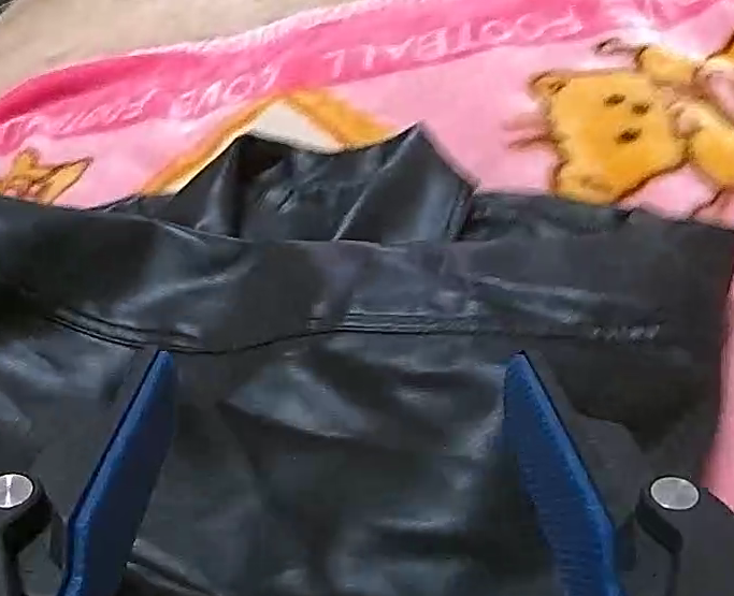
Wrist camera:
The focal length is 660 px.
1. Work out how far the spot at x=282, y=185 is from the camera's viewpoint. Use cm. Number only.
40.5
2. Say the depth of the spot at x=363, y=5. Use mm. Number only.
652
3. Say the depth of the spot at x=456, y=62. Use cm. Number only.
50.3
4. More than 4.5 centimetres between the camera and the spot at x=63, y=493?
Yes
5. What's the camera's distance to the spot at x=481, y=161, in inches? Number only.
15.3
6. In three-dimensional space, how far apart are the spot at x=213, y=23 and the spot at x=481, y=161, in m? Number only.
0.590
